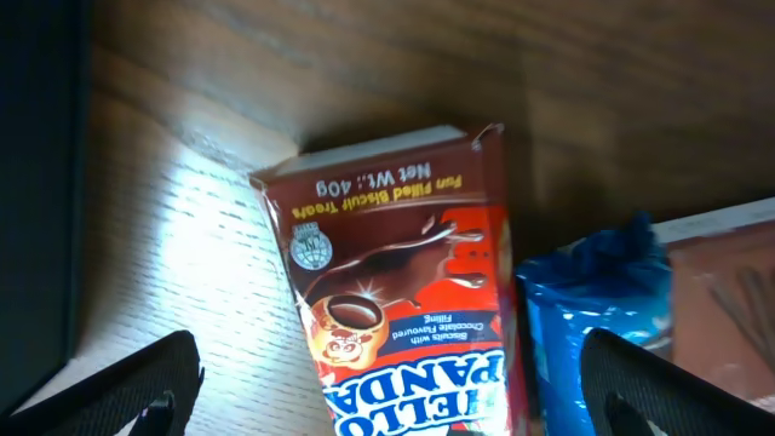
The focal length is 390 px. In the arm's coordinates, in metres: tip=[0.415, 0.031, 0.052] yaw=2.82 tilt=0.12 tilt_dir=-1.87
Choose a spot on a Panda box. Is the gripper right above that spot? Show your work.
Panda box: at (400, 279)
Going straight down, the gripper lands at: (383, 320)
Gap right in the image ~ 0.005 m
Gap up in the image ~ 0.013 m
Image right, in the arm's axes = (cos(yaw), sin(yaw)) = (cos(2.82), sin(2.82)) = (-0.949, 0.316)
Image up, in the arm's axes = (-sin(yaw), cos(yaw)) = (-0.316, -0.949)
Move = gap right * image right + gap up * image up = 0.005 * (-0.949, 0.316) + 0.013 * (-0.316, -0.949) = (-0.009, -0.011) m
Target = tip + move = (0.415, 0.031) + (-0.009, -0.011) = (0.406, 0.020) m
Length of the move = sqrt((-0.009)**2 + (-0.011)**2) = 0.014 m
Lined up (within 0.02 m)? 0.014 < 0.02, so yes
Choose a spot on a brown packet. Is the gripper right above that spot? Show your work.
Brown packet: at (727, 291)
Going straight down, the gripper lands at: (383, 320)
Gap right in the image ~ 0.111 m
Gap up in the image ~ 0.001 m
Image right, in the arm's axes = (cos(yaw), sin(yaw)) = (cos(2.82), sin(2.82)) = (-0.949, 0.316)
Image up, in the arm's axes = (-sin(yaw), cos(yaw)) = (-0.316, -0.949)
Move = gap right * image right + gap up * image up = 0.111 * (-0.949, 0.316) + 0.001 * (-0.316, -0.949) = (-0.106, 0.034) m
Target = tip + move = (0.415, 0.031) + (-0.106, 0.034) = (0.309, 0.065) m
Length of the move = sqrt((-0.106)**2 + 0.034**2) = 0.111 m
Lined up (within 0.02 m)? 0.111 >= 0.02, so no
